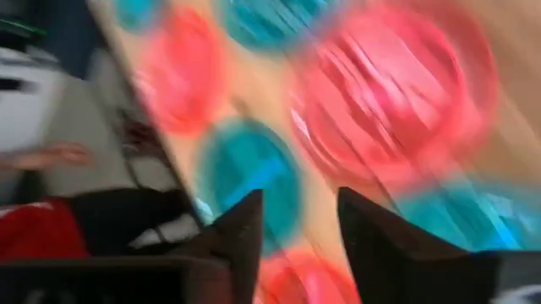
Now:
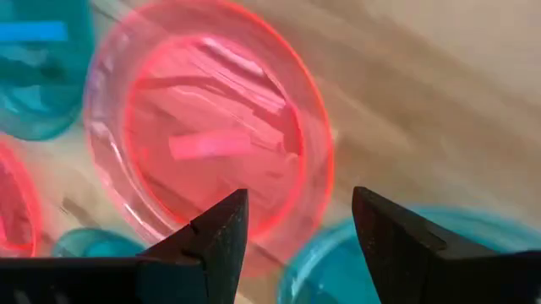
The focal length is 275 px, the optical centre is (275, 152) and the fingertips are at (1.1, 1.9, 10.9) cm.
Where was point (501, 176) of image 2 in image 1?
out of view
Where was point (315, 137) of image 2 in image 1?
[469, 118]
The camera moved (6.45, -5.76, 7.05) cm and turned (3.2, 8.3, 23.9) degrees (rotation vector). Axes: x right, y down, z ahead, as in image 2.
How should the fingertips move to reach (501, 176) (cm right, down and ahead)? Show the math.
In image 1: out of view, so can't triangulate
Depth ≈ 11.9 cm
Right of the camera = (x − centre x) × depth ÷ focal length = (501 − 275) × 11.9 ÷ 275 = 9.8 cm
Down from the camera = (y − centre y) × depth ÷ focal length = (176 − 152) × 11.9 ÷ 275 = 1.0 cm
From the fingertips = (right, down, depth) − fingertips = (9.8, 1.0, 11.9) − (1.1, 1.9, 10.9) = (8.7, -0.9, 1.0) cm
Between the fingers? no
